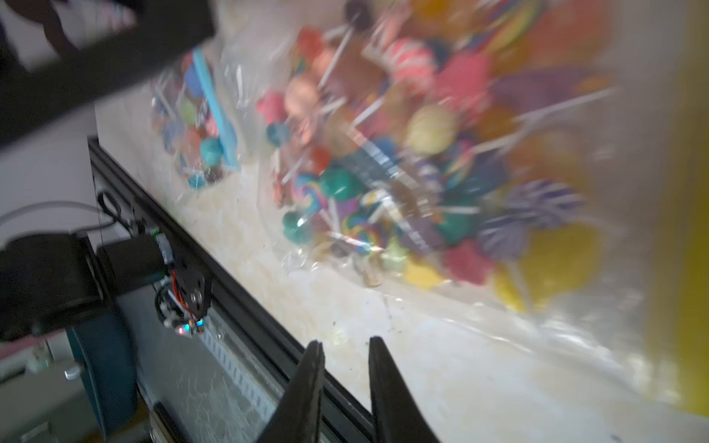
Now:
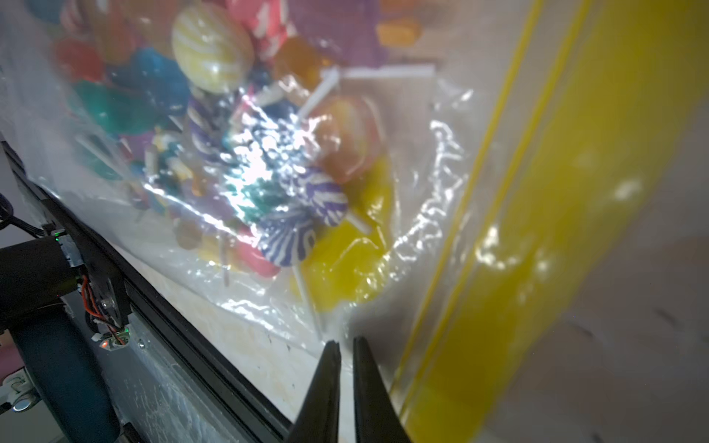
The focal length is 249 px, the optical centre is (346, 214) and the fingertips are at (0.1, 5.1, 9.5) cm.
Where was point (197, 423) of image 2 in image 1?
[262, 407]
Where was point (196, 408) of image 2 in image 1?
[268, 394]
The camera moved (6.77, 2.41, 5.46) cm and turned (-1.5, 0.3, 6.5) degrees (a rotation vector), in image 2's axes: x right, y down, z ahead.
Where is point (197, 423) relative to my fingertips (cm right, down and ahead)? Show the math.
Same point in image 1: (262, 407)
Lens distortion: small
Without the rotation = (262, 407) rotated by (1.5, -0.3, -6.5) degrees = (284, 405)
Disparity in x = 284 - 197 = 87 px
Pixels from centre = 284 - 346 = -62 px
Depth = (focal length * move right - pixels from centre * move ahead) / disparity = (249 * 6.77 - (-62) * 5.46) / 87 = (1685.73 - (-338.52)) / 87 = 2024.25 / 87 = 23.3 cm
Right of the camera ~ -14.0 cm
Down from the camera ~ 18.3 cm
From the fingertips = (right, down, depth) - fingertips = (-14.0, 18.3, 23.3) - (0.1, 5.1, 9.5) = (-14.1, 13.2, 13.8) cm
Would the fingertips close on that exact spot? no
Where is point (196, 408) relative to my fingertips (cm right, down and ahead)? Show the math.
Same point in image 1: (268, 394)
Lens distortion: small
Without the rotation = (268, 394) rotated by (1.5, -0.3, -6.5) degrees = (288, 392)
Disparity in x = 288 - 196 = 92 px
Pixels from centre = 288 - 346 = -58 px
Depth = (focal length * move right - pixels from centre * move ahead) / disparity = (249 * 6.77 - (-58) * 5.46) / 92 = (1685.73 - (-316.68)) / 92 = 2002.41 / 92 = 21.8 cm
Right of the camera ~ -13.2 cm
Down from the camera ~ 15.9 cm
From the fingertips = (right, down, depth) - fingertips = (-13.2, 15.9, 21.8) - (0.1, 5.1, 9.5) = (-13.3, 10.8, 12.3) cm
Would the fingertips close on that exact spot? no
